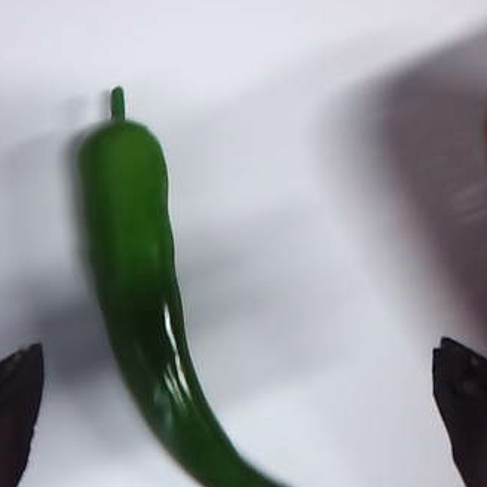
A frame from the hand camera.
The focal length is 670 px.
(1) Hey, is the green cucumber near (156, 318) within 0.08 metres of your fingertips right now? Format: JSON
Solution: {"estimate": false}
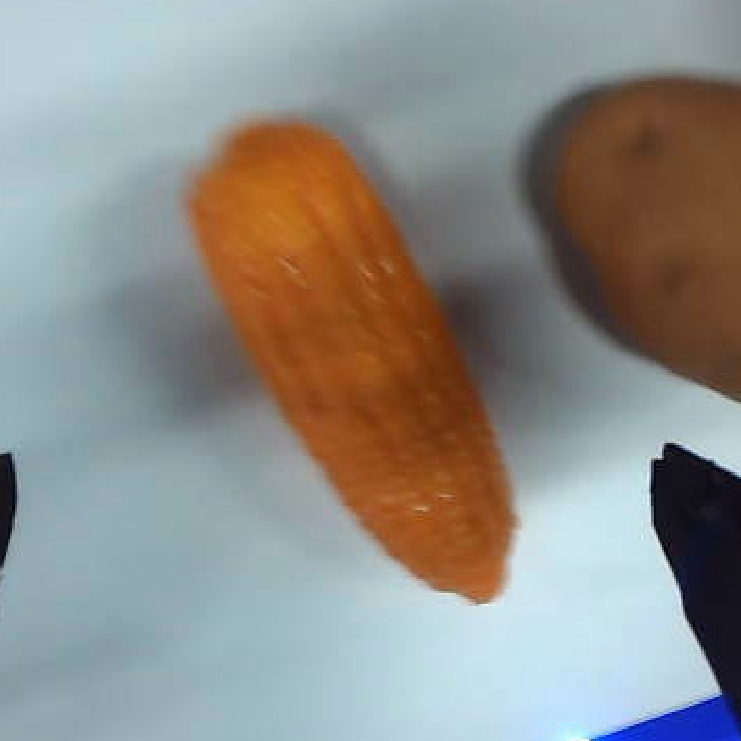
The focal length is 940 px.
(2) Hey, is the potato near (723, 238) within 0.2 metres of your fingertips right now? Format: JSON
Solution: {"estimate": true}
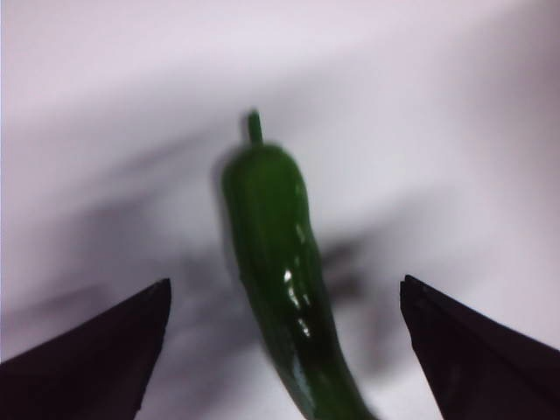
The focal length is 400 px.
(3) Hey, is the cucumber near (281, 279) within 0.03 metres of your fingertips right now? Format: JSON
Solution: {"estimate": true}
